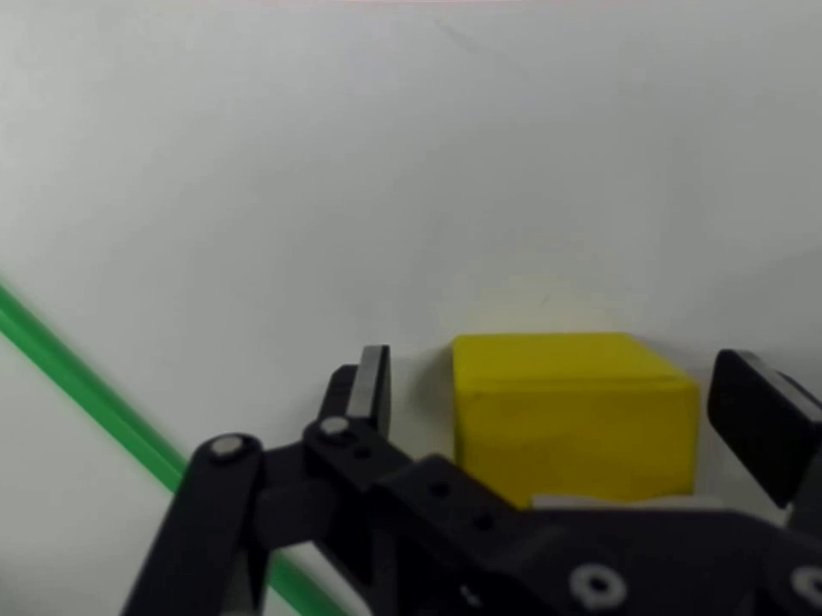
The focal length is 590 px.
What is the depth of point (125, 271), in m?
0.167
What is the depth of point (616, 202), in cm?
16.1
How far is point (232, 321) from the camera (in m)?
0.169
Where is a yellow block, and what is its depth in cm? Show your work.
Position in the image: (573, 435)
Opposite edges: (454, 420), (699, 417)
Span in pixels = √((699 - 454)² + (420 - 417)²) = 245 px
Actual span ≈ 5.4 cm
Depth = focal length · actual span / span in pixels = 590 · 5.4 / 245 = 13.0 cm
